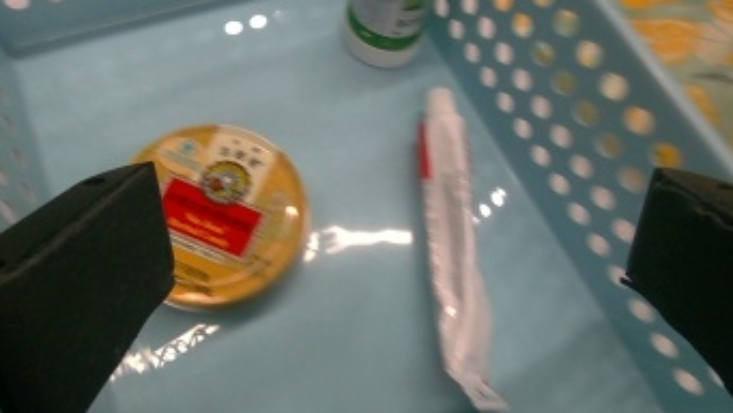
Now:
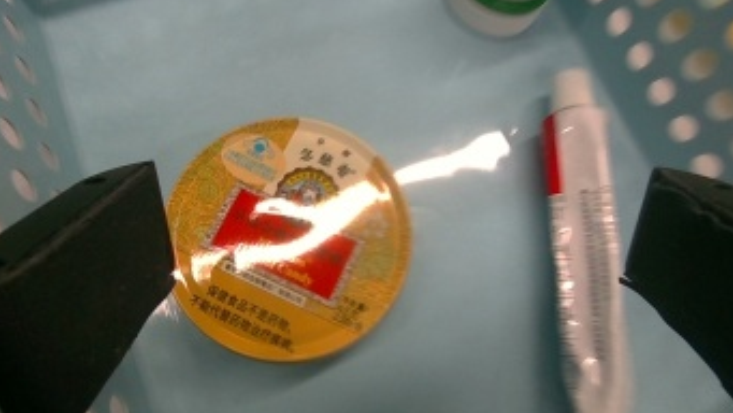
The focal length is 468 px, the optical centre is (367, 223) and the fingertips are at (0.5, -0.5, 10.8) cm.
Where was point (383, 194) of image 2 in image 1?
[285, 179]
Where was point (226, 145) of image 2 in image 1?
[161, 145]
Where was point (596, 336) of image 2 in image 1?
[455, 281]
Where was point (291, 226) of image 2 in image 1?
[212, 204]
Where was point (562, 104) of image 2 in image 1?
[429, 112]
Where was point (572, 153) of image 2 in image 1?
[437, 148]
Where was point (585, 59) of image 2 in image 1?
[456, 82]
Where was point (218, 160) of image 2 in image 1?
[155, 157]
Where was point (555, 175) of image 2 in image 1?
[425, 165]
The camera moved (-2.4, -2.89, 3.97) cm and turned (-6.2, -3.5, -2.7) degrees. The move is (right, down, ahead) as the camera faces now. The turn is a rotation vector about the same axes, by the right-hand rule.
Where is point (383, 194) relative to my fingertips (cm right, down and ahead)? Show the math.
Same point in image 1: (285, 179)
Lens distortion: small
Without the rotation = (285, 179) rotated by (6.2, 3.5, 2.7) degrees = (316, 125)
Parallax in y = 125 - 194 = -69 px
Pixels from centre = 125 - 223 = -98 px
Depth = (focal length · move down - pixels from centre · move ahead) / parallax = (468 · (-2.89) - (-98) · 3.97) / (-69) = (-1352.52 - (-389.06)) / (-69) = -963.46 / (-69) = 14.0 cm
Right of the camera = (x - centre x) · depth / focal length = (383 - 367) · 14.0 / 468 = 0.5 cm
Down from the camera = (y - centre y) · depth / focal length = (194 - 223) · 14.0 / 468 = -0.9 cm
From the fingertips = (right, down, depth) - fingertips = (0.5, -0.9, 14.0) - (0.5, -0.5, 10.8) = (0.0, -0.4, 3.2) cm
Would the fingertips close on that exact spot? no
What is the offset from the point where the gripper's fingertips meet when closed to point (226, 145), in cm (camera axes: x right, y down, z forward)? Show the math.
Same point in image 1: (161, 145)
Lens distortion: small
Without the rotation = (161, 145) rotated by (6.2, 3.5, 2.7) degrees = (195, 85)
Parallax in y = 85 - 145 = -60 px
Pixels from centre = 85 - 223 = -138 px
Depth = (focal length · move down - pixels from centre · move ahead) / parallax = (468 · (-2.89) - (-138) · 3.97) / (-60) = (-1352.52 - (-547.86)) / (-60) = -804.66 / (-60) = 13.4 cm
Right of the camera = (x - centre x) · depth / focal length = (226 - 367) · 13.4 / 468 = -4.0 cm
Down from the camera = (y - centre y) · depth / focal length = (145 - 223) · 13.4 / 468 = -2.2 cm
From the fingertips = (right, down, depth) - fingertips = (-4.0, -2.2, 13.4) - (0.5, -0.5, 10.8) = (-4.5, -1.7, 2.6) cm
Would the fingertips close on that exact spot? no
